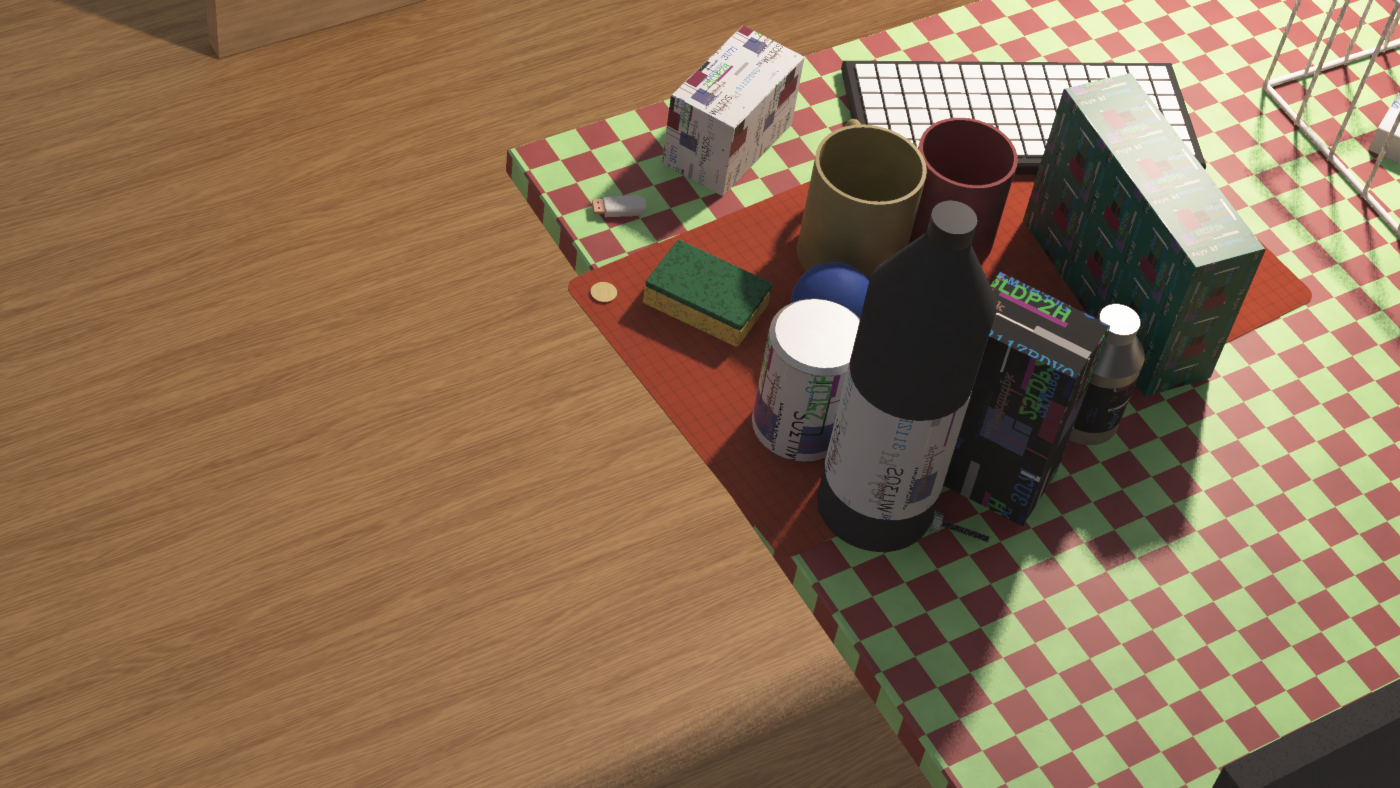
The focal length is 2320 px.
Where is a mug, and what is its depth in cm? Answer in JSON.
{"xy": [968, 164], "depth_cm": 191.7}
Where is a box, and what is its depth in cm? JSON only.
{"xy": [1024, 399], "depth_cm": 165.2}
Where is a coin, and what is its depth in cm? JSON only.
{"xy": [603, 292], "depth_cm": 184.6}
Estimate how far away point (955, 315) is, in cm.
153.0
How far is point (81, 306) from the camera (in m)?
2.971
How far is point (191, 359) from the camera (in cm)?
293.5
